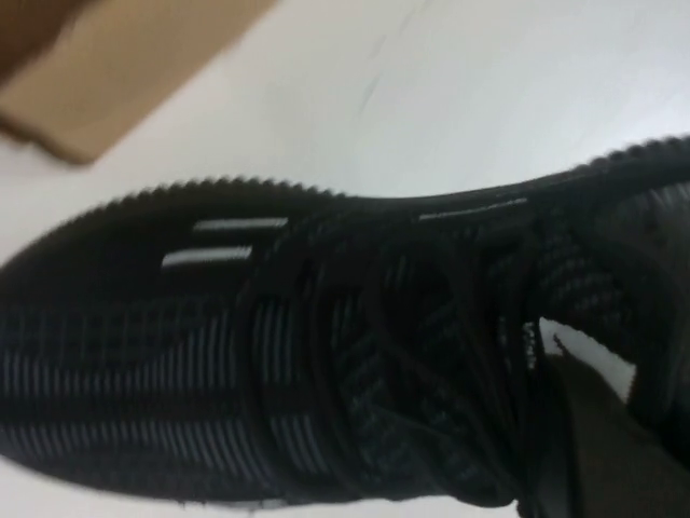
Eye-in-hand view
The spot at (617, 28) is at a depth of 36.9 centimeters.
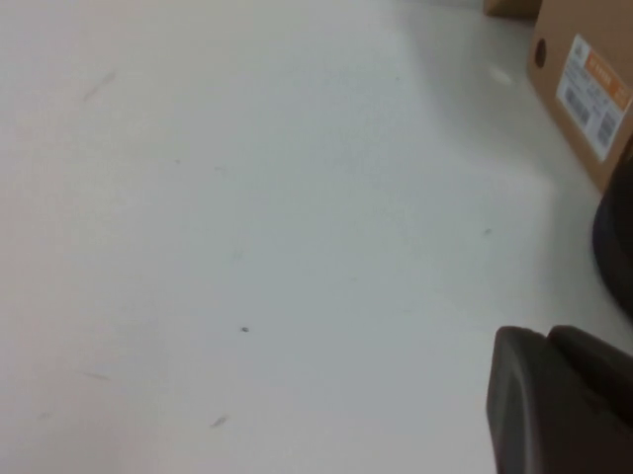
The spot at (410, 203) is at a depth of 32.0 centimeters.
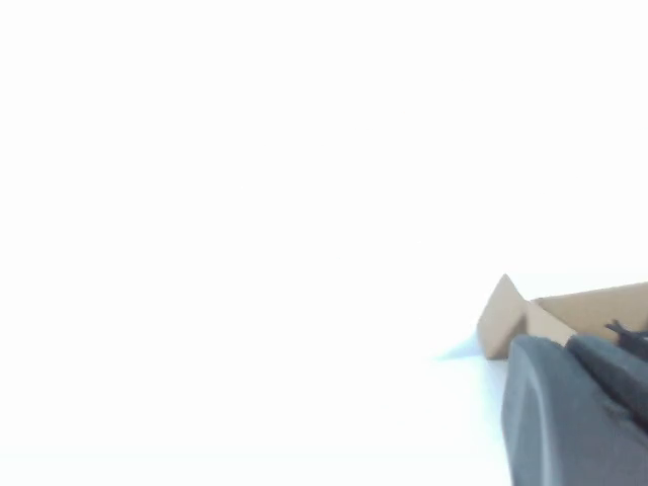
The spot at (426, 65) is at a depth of 59.5 centimeters.
